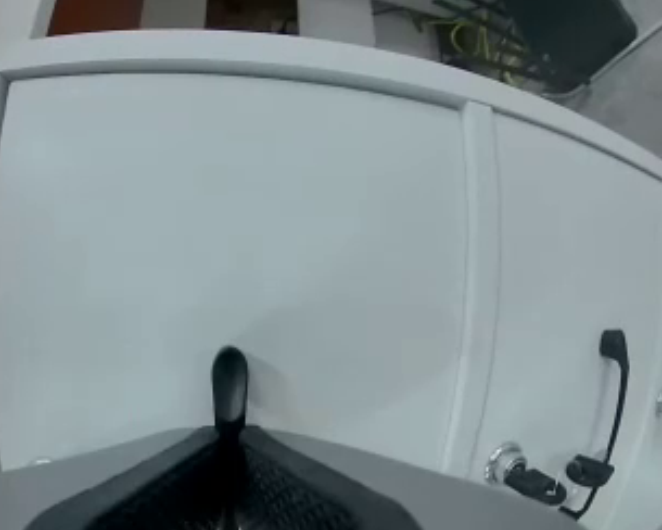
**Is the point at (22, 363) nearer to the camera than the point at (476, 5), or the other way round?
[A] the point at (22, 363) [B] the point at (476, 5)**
A

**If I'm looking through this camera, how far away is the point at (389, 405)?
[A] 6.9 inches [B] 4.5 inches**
B

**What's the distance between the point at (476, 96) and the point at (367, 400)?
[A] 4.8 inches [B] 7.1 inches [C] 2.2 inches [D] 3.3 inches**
A

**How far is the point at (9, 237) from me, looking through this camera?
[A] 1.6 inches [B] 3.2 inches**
B

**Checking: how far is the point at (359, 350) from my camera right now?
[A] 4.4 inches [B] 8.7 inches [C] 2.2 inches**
A

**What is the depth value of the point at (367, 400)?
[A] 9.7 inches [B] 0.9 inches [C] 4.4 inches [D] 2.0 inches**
C

